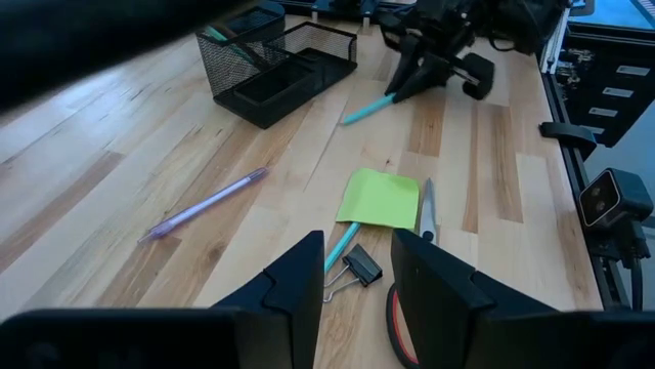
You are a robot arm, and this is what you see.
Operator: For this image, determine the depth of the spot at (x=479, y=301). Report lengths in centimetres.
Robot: Looks like 6 cm.
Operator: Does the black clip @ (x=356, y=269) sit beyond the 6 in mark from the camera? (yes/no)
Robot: Yes
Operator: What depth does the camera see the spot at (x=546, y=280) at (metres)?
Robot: The spot at (x=546, y=280) sits about 0.29 m away.
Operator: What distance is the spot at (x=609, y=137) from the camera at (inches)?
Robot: I'd say 27 in.
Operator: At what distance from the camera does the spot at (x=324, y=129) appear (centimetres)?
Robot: 43 cm or so.
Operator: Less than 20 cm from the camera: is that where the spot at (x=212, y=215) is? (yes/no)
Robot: No
